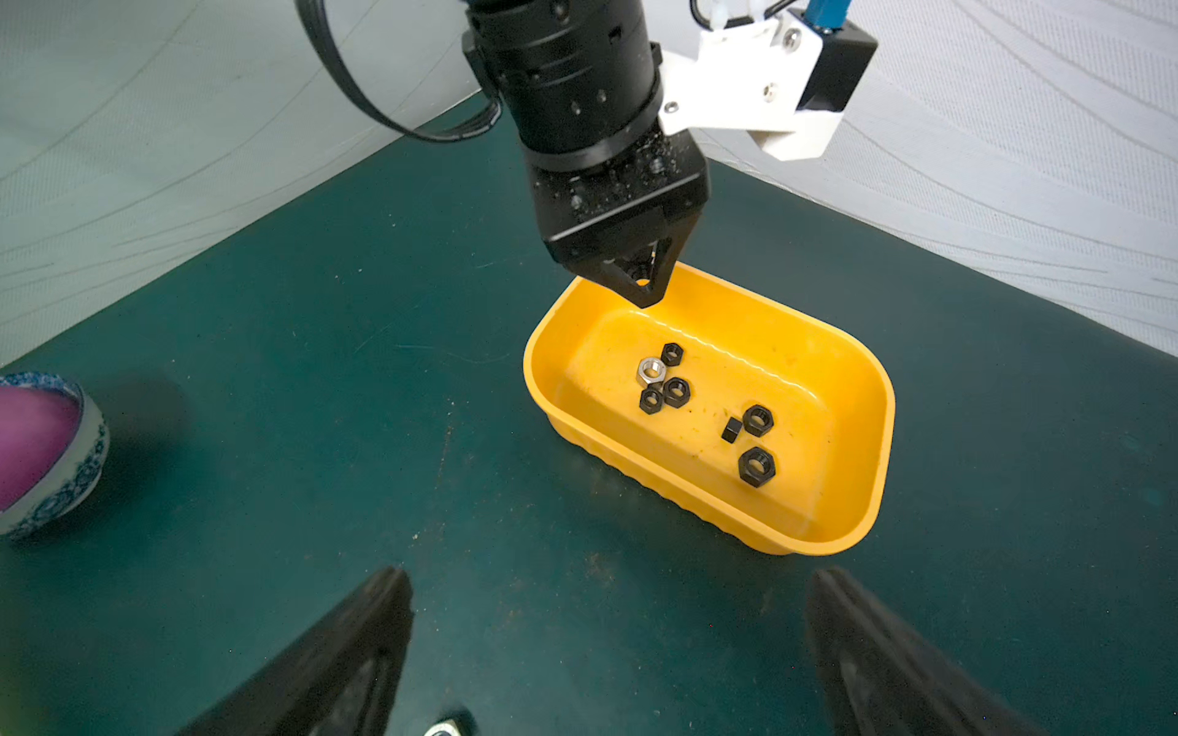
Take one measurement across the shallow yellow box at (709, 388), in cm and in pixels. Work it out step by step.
Real size ≈ 25.2 cm
Endpoints: (556, 301), (883, 488)
Apparent size = √((883 - 556)² + (488 - 301)²) = 377 px
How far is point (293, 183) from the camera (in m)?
0.488
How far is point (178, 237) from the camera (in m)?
0.424
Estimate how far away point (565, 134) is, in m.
0.155
